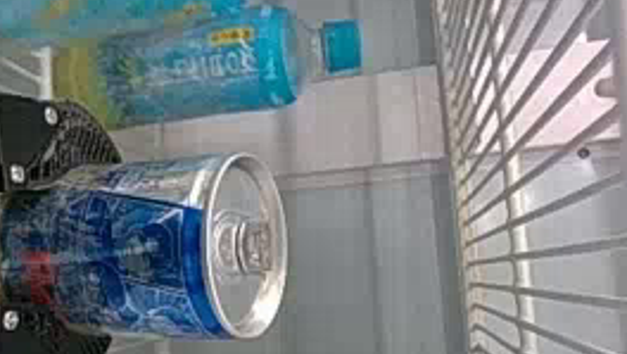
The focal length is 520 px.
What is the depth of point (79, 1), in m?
0.216
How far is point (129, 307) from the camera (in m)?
0.141
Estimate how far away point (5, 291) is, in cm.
15.3
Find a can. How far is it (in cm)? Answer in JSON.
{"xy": [141, 248], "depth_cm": 13.6}
